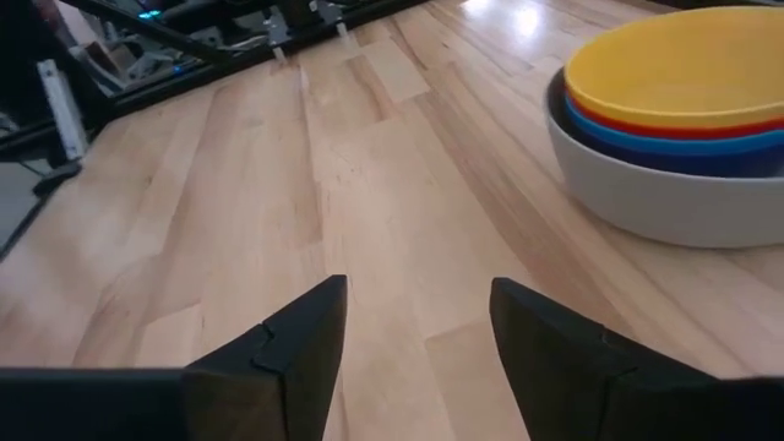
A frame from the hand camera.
fingers to the grey bowl @ [662, 184] forward along the approach axis ... 7 cm
fingers to the yellow bowl @ [686, 66] forward along the approach axis ... 15 cm
the grey bowl @ [662, 184] left/right of gripper ... right
up-down alignment to the yellow bowl @ [686, 66], tool frame ... up 6 cm
